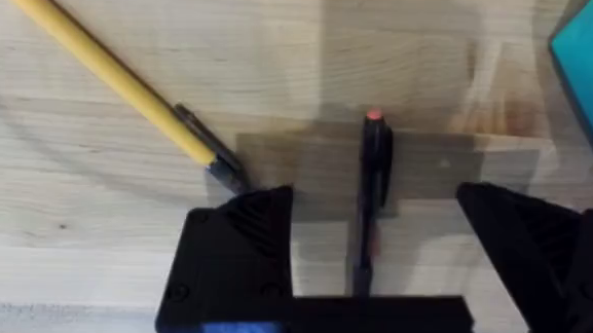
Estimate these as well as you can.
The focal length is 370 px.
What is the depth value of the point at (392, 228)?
8.8 inches.
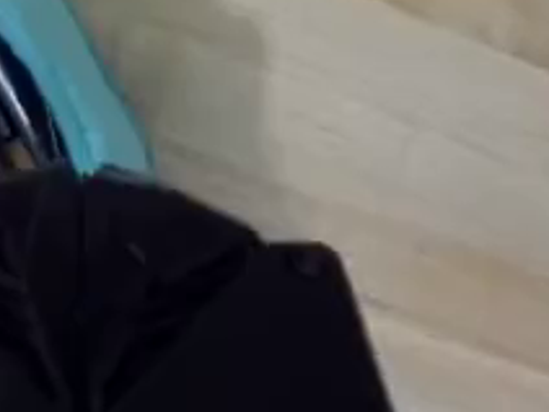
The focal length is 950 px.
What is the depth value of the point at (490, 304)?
19.6 inches.
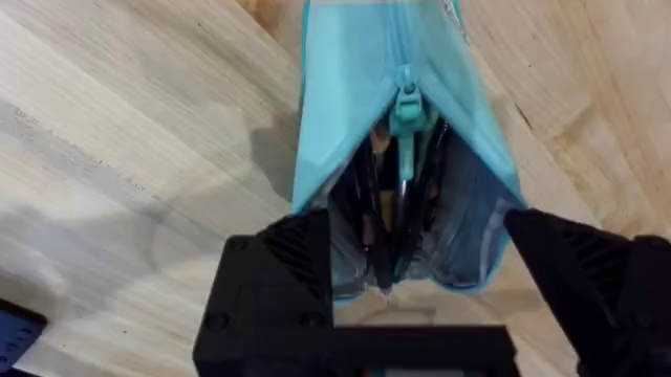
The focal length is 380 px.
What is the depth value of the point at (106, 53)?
8.8 inches.
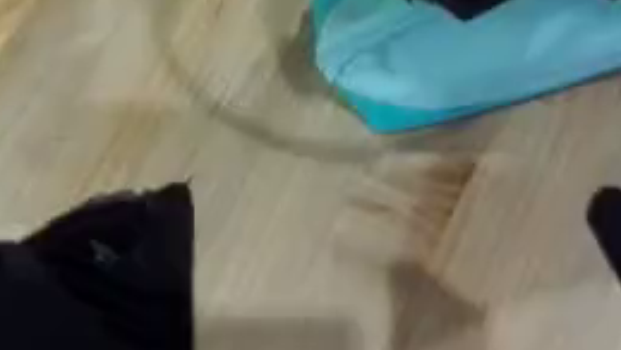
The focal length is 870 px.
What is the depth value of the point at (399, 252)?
16.3 inches.
